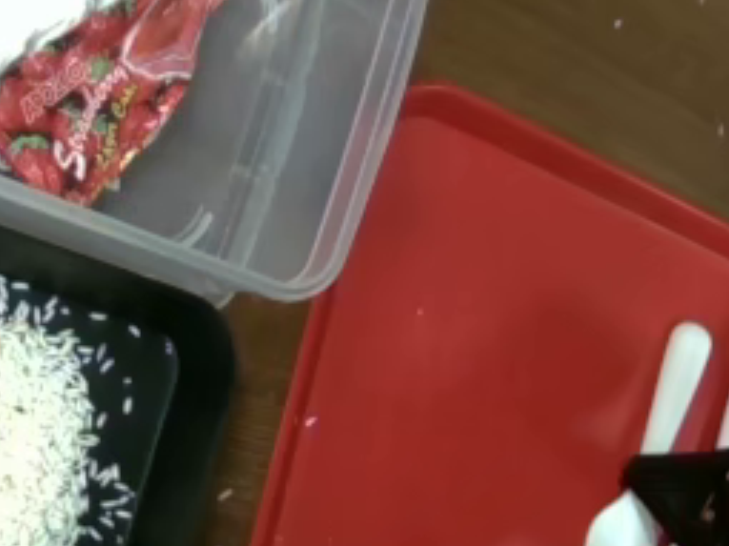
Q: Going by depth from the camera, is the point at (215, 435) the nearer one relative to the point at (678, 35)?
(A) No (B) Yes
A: B
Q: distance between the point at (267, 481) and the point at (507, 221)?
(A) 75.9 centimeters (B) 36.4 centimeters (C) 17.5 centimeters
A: C
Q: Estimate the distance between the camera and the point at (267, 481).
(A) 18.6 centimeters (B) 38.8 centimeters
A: B
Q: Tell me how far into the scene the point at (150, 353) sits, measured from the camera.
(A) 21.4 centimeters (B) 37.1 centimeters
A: B
